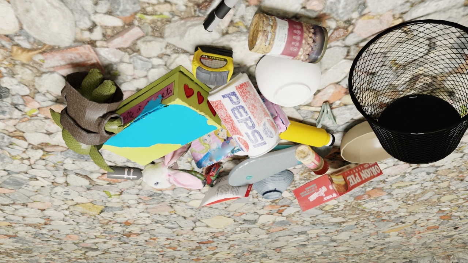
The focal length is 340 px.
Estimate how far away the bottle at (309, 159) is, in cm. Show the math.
Opposite edges: (297, 147), (325, 172)
True size ≈ 9.0 cm
Size in the image = √((325 − 297)² + (172 − 147)²) = 38 px
Depth = focal length × true size / size in the image = 340 × 9.0 / 38 = 80.5 cm
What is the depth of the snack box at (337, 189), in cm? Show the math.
Opposite edges: (297, 201), (377, 164)
True size ≈ 22.0 cm
Size in the image = √((377 − 297)² + (201 − 164)²) = 88 px
Depth = focal length × true size / size in the image = 340 × 22.0 / 88 = 85.0 cm
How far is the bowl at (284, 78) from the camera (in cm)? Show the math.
Opposite edges: (255, 79), (320, 79)
True size ≈ 11.1 cm
Size in the image = 320 − 255 = 65 px
Depth = focal length × true size / size in the image = 340 × 11.1 / 65 = 58.1 cm
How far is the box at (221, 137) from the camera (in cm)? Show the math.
Opposite edges: (190, 153), (282, 109)
True size ≈ 20.7 cm
Size in the image = √((282 − 190)² + (153 − 109)²) = 102 px
Depth = focal length × true size / size in the image = 340 × 20.7 / 102 = 69.0 cm
